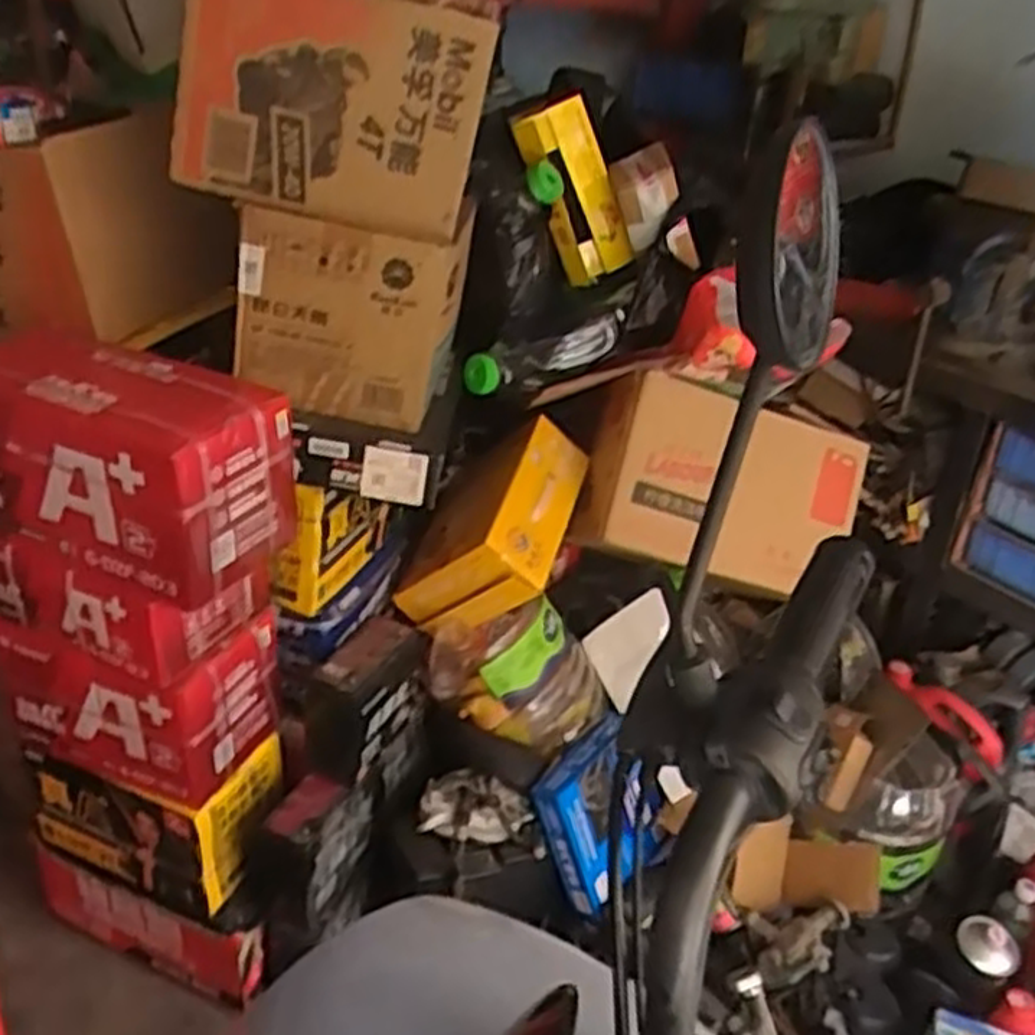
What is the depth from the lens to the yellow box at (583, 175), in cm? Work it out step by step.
Edges: (543, 105), (607, 275)
True size across the view ≈ 30.4 cm
Size in pixels = √((607 - 543)² + (275 - 105)²) = 182 px
Focal length ≈ 1010 px
Depth = focal length · true size / size in pixels = 1010 · 30.4 / 182 = 168.7 cm
